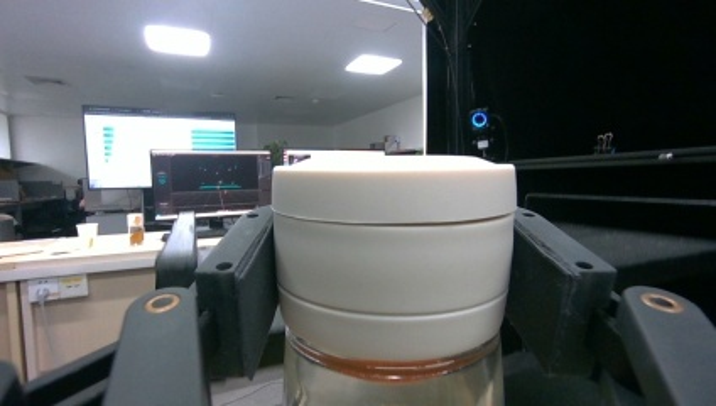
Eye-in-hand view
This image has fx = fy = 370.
Now find how far the white-lidded jar at (392,254) is from point (392,61).
Options: 4.7 metres | 9.8 metres | 6.8 metres | 14.2 metres
Answer: 4.7 metres
Using depth, how far is point (49,110) from point (88,85)?
Options: 0.6 metres | 0.4 metres | 0.8 metres
Answer: 0.8 metres
From the camera's point of view, is the white-lidded jar at (392,254) more than 0.05 metres away?
Options: Yes | No
Answer: Yes
Point (375,27) and point (392,61): which of them is farther from the lens?
Options: point (375,27) | point (392,61)
Answer: point (392,61)
Point (379,386) to point (375,27), how far?
Options: 4.0 metres | 7.9 metres
Answer: 4.0 metres
